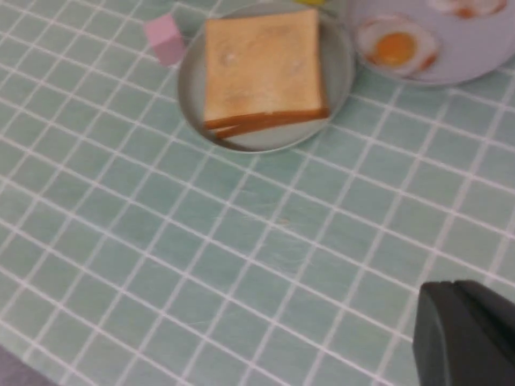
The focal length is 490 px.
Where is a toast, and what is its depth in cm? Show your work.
Location: (265, 93)
Edges: (206, 80), (320, 66)
Size in pixels = √((320 − 206)² + (80 − 66)²) = 115 px
Physical size ≈ 11.3 cm
Depth = focal length × physical size / size in pixels = 490 × 11.3 / 115 = 48.1 cm
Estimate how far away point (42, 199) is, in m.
0.521
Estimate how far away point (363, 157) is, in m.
0.471
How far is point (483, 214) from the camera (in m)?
0.429
